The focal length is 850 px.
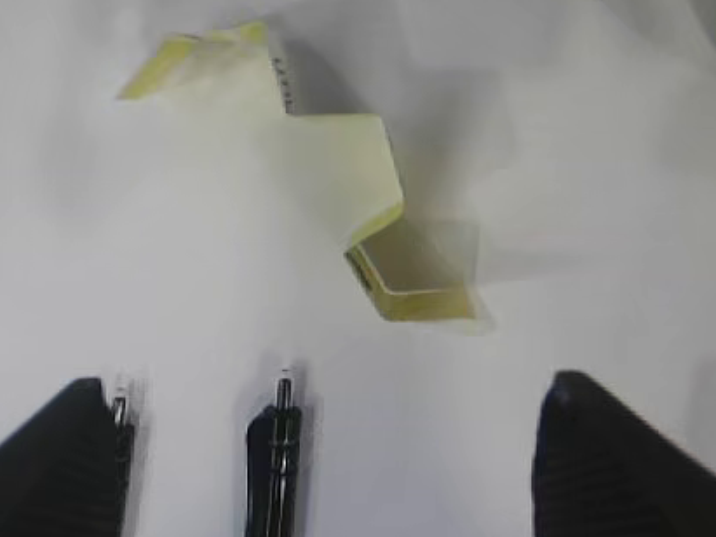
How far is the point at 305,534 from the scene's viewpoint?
263 mm

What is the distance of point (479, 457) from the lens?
0.255 m

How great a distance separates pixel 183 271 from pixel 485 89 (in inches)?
4.02

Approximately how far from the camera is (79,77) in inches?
9.73

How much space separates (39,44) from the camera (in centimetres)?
24.7

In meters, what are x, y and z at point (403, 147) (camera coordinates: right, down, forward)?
(0.013, -0.035, 0.242)

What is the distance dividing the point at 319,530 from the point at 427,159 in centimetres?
11.6

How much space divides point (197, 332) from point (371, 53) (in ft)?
0.317

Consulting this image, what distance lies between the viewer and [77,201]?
0.253 metres

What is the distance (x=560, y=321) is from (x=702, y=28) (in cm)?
8.8

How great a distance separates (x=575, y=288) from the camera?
24.4 centimetres

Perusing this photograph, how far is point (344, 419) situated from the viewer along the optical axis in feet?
0.840

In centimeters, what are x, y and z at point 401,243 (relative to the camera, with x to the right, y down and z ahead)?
(1.3, -0.7, 24.7)

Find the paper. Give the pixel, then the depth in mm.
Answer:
[351,169], 244 mm

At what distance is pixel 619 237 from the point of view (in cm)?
24.1
